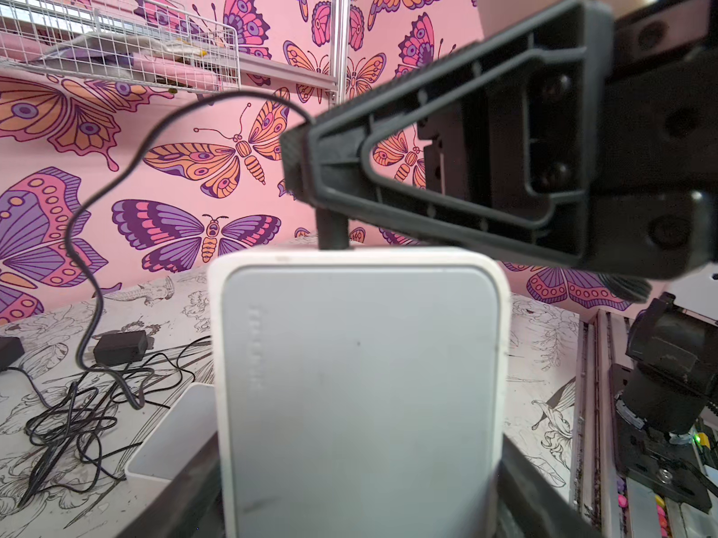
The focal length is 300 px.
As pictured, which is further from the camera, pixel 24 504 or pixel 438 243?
pixel 24 504

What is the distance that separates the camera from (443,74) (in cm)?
7.2

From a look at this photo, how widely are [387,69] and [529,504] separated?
0.881 m

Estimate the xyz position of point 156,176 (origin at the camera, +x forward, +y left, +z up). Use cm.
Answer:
(57.3, 38.5, 16.5)

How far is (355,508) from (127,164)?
2.141ft

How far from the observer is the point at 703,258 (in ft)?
0.228

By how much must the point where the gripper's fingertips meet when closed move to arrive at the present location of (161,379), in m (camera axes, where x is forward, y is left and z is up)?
(0.287, 0.246, -0.080)

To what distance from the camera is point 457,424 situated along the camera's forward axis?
7.2cm

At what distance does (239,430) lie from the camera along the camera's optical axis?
2.81 inches

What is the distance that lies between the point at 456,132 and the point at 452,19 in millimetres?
747

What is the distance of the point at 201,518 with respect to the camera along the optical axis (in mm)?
69

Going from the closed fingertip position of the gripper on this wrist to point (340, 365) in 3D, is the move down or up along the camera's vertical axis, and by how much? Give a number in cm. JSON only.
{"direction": "up", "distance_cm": 2.9}

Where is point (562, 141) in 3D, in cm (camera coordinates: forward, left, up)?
(8.1, -5.5, 3.2)

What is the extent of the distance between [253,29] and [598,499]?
90.2 cm

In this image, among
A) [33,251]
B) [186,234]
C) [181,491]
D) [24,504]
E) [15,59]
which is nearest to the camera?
[181,491]

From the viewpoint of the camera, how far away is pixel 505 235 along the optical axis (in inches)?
3.30

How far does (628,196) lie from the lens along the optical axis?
76 millimetres

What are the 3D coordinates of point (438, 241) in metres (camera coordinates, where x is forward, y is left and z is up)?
(0.081, -0.021, 0.007)

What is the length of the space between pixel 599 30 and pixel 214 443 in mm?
140

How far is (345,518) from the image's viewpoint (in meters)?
0.074

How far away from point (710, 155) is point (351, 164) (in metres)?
0.079

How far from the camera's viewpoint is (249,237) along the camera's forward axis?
770 mm

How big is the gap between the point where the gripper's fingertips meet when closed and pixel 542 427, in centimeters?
37.2

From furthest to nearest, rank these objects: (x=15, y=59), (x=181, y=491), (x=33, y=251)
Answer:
(x=33, y=251) → (x=15, y=59) → (x=181, y=491)

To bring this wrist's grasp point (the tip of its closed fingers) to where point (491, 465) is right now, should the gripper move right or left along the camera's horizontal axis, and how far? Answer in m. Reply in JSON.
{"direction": "right", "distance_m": 0.033}

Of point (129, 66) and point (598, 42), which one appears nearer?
point (598, 42)

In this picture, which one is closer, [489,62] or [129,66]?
[489,62]
